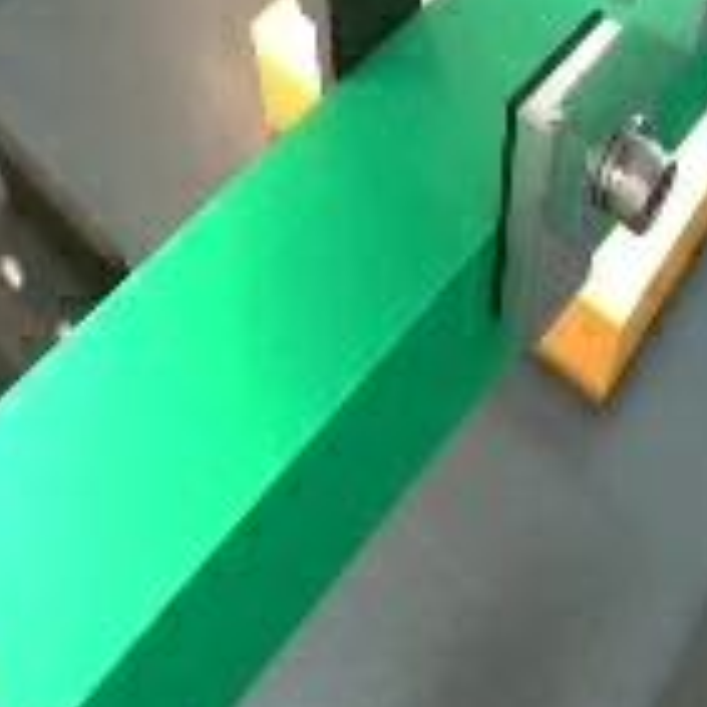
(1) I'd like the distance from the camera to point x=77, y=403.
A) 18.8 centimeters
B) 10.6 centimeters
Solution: B
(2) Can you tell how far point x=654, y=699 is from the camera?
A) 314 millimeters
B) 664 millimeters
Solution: A
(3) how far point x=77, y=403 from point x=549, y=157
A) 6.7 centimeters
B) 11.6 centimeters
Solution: A
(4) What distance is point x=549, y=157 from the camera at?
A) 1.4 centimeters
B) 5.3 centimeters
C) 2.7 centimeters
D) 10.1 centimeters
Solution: D
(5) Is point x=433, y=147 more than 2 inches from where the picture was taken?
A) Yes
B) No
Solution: A
